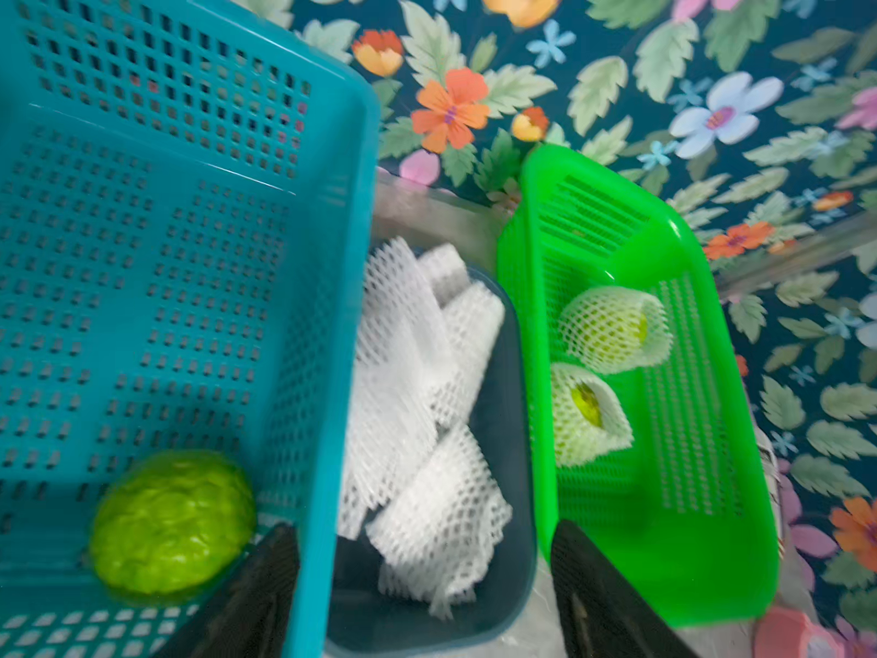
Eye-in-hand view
(1) the move, not forward, that aims the claw at the blue basket at 94,228? Answer in a sentence.
Solution: Adjust 0.23 meters to the left and 0.03 meters up.
(2) With 0.3 meters more along my pointing direction, would I still be short of the blue basket at 94,228?
Solution: no
(3) Is the dark tray at 516,398 at a distance of less than 0.12 meters from the tips of the gripper fingers?
Solution: no
